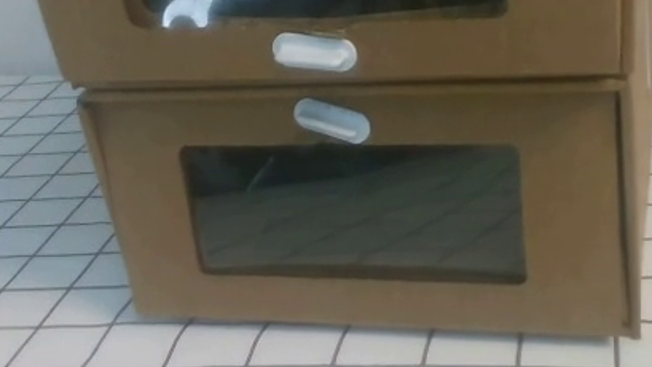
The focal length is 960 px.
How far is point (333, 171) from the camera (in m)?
0.497
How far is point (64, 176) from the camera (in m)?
0.774
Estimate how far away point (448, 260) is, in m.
0.505
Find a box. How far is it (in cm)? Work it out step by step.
Location: (384, 206)
Edge pixels: (114, 221), (645, 203)
Apparent span = sqrt((645 - 114)**2 + (221 - 203)**2) = 531 px
True span ~ 29.2 cm
Distance from the camera = focal length * true span / apparent span = 960 * 29.2 / 531 = 52.8 cm
